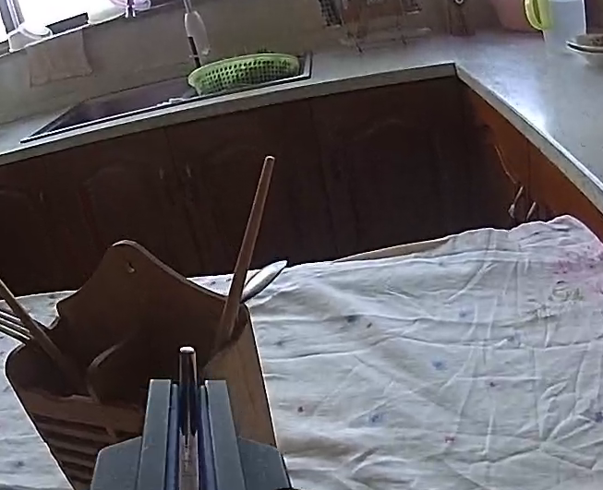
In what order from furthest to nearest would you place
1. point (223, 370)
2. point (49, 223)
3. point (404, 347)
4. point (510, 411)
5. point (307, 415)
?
point (49, 223) > point (404, 347) > point (307, 415) > point (510, 411) > point (223, 370)

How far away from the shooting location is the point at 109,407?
30.0 cm

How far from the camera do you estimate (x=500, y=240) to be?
0.59 metres

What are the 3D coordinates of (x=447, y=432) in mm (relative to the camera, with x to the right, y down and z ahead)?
(110, 133, 388)

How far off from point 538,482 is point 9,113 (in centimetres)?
203.3

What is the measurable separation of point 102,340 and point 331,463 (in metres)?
0.18

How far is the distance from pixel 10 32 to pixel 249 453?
7.378 ft

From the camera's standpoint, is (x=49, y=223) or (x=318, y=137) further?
(x=49, y=223)

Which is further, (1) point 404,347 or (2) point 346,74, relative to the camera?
(2) point 346,74

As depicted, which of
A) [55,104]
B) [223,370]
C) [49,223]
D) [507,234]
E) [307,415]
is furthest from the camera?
[55,104]

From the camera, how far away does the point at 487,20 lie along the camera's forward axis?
1550 millimetres

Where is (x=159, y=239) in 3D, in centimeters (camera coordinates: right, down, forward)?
(-37.3, -1.5, 146.5)

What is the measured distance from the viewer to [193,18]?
62.46 inches

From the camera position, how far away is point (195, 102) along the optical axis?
4.365ft

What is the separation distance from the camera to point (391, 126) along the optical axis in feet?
4.29

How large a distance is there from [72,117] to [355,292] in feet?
4.41

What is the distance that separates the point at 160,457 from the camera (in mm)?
91

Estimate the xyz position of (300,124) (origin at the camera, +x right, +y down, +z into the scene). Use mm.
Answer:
(3, -280, 1312)

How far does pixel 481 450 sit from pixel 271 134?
1.06 metres

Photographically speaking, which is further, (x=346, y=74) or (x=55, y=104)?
(x=55, y=104)

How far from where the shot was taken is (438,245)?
61.1 cm

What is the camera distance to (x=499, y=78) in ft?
3.40

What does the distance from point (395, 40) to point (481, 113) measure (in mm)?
553
